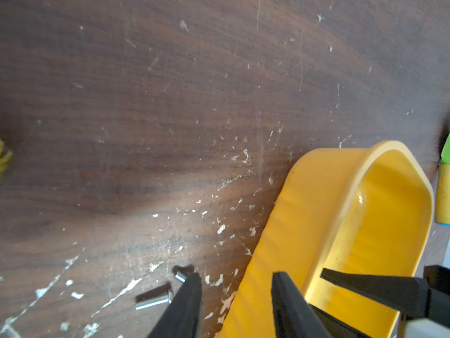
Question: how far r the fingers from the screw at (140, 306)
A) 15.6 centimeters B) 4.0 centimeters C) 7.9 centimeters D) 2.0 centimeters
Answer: C

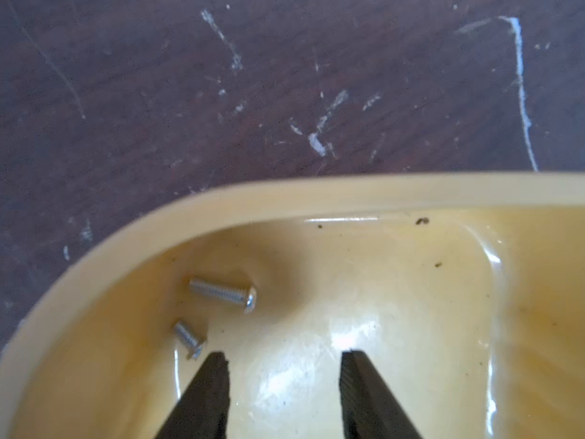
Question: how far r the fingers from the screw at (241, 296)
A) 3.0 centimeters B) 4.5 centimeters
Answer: A

